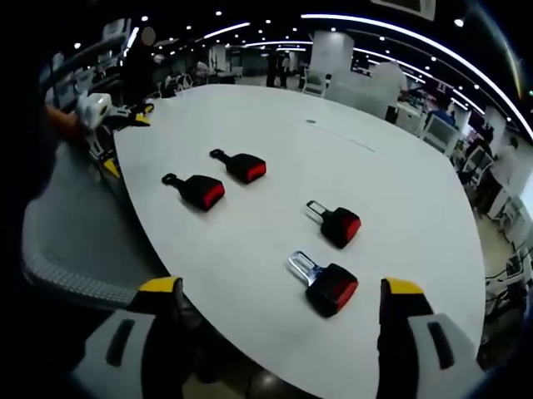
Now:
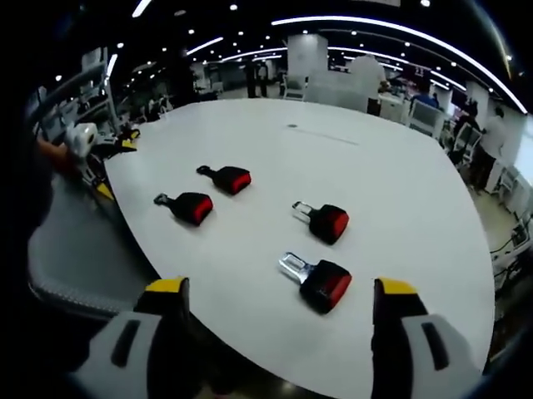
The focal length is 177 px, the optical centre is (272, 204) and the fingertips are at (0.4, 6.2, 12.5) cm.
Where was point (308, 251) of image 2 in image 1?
[317, 252]
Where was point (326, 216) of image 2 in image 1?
[340, 220]
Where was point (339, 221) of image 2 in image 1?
[352, 226]
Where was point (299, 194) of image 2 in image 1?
[312, 193]
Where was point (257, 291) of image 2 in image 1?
[263, 287]
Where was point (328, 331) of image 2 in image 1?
[330, 335]
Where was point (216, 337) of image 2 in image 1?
[212, 326]
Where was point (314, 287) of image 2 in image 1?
[321, 290]
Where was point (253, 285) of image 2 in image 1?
[259, 281]
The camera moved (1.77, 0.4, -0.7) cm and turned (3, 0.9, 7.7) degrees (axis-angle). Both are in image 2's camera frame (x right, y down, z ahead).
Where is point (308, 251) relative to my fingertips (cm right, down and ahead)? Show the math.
Same point in image 1: (317, 252)
Lens distortion: too large to triangulate
Depth ≈ 22.9 cm
Right of the camera ≈ 4.9 cm
Down from the camera ≈ 6.4 cm
From the fingertips = (right, down, depth) - fingertips = (4.9, 6.4, 22.9) - (0.4, 6.2, 12.5) = (4.5, 0.2, 10.4) cm
Would closing now pinch that exact spot? no
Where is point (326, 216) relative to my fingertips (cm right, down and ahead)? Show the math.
Same point in image 1: (340, 220)
Lens distortion: too large to triangulate
Depth ≈ 23.2 cm
Right of the camera ≈ 7.4 cm
Down from the camera ≈ 1.7 cm
From the fingertips = (right, down, depth) - fingertips = (7.4, 1.7, 23.2) - (0.4, 6.2, 12.5) = (7.0, -4.5, 10.7) cm
Would closing now pinch that exact spot? no
